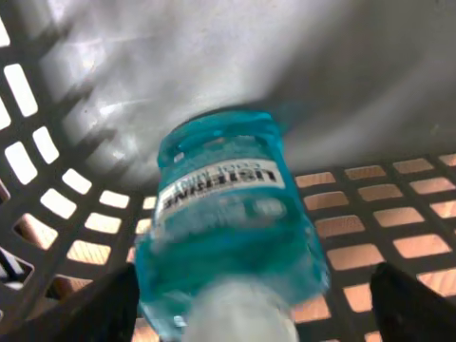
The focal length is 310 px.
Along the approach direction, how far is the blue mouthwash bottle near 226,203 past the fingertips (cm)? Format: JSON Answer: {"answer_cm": 2.5}
